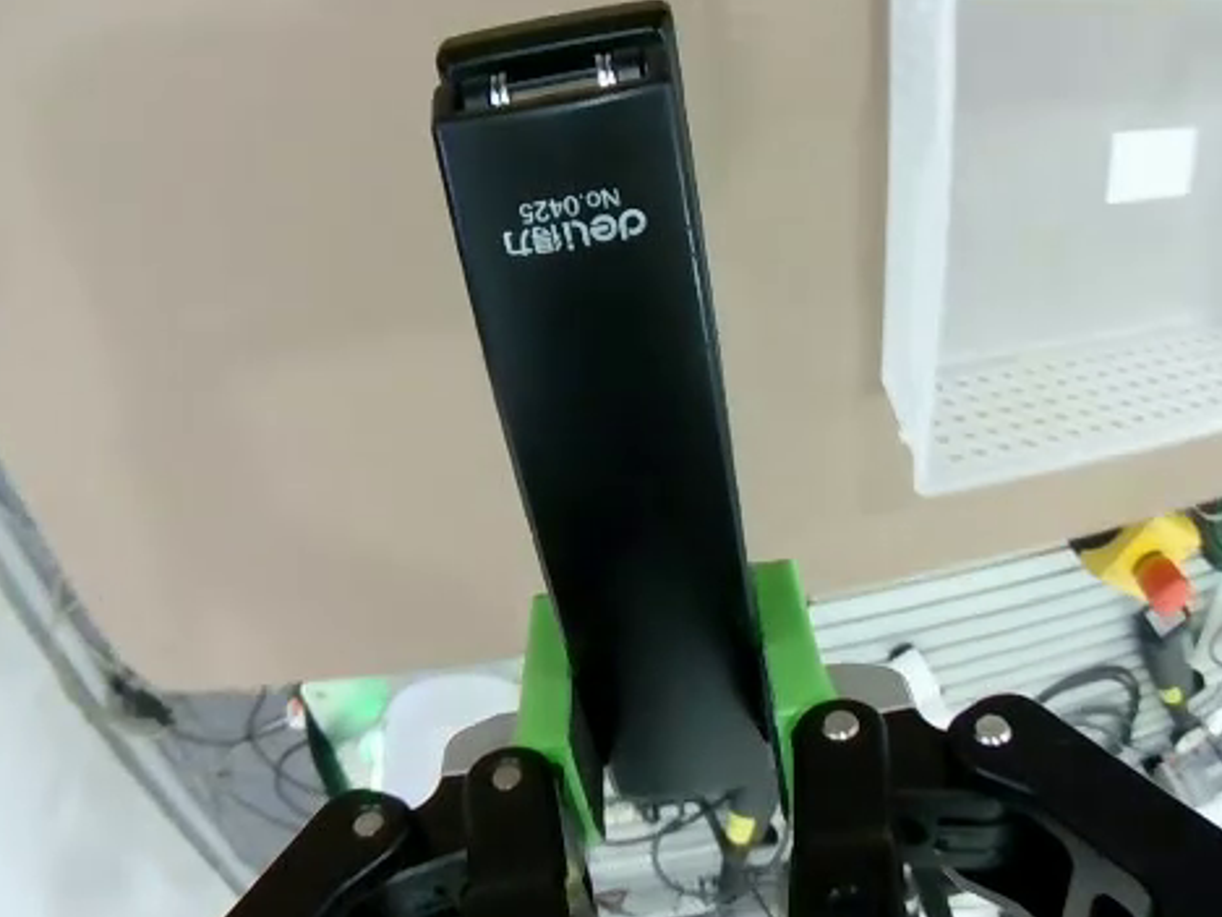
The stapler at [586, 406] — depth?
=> 111 mm
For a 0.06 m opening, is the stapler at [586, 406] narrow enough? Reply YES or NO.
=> YES
